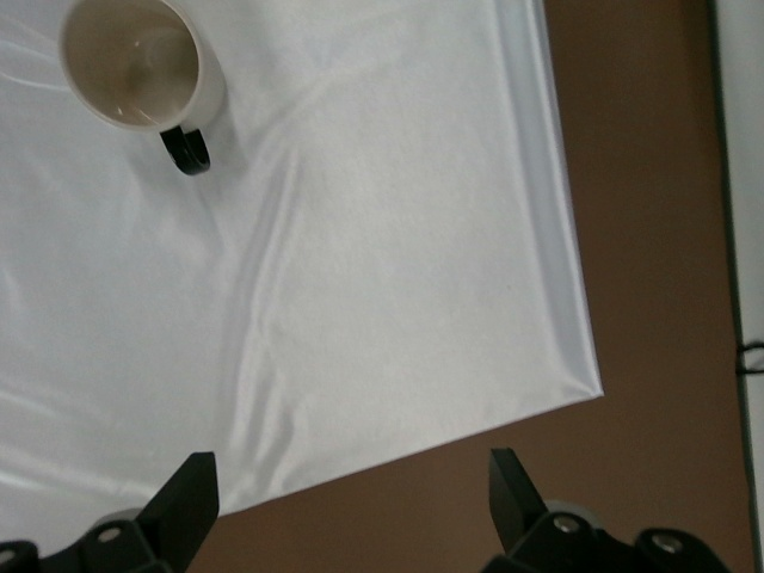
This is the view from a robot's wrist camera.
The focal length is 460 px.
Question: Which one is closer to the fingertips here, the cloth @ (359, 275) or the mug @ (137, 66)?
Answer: the cloth

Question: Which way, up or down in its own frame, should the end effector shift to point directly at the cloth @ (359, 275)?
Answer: up

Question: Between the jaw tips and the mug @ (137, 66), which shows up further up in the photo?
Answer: the mug @ (137, 66)

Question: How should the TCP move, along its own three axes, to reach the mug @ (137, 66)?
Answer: left 193 mm, up 219 mm, forward 247 mm

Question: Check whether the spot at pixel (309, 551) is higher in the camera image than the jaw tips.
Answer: no

